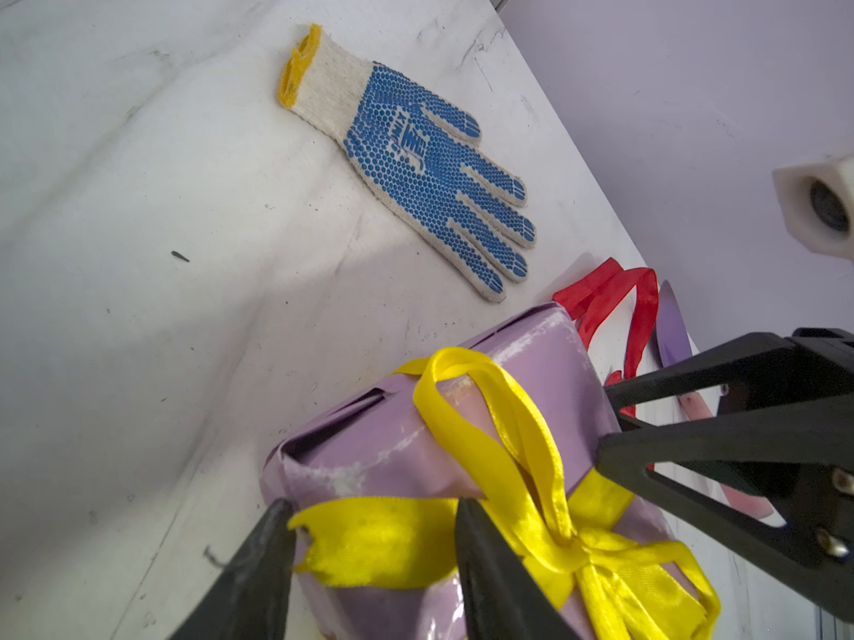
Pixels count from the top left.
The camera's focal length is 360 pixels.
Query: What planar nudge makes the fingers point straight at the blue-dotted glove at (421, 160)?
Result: right: 1.1 inches, up: 2.5 inches
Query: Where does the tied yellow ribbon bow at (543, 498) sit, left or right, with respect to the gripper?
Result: right
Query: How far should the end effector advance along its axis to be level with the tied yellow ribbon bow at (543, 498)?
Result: roughly 0.4 inches
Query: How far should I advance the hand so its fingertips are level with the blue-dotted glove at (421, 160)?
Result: roughly 8.3 inches
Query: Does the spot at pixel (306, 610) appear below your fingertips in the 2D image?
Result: yes
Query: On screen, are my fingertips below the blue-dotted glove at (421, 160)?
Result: yes
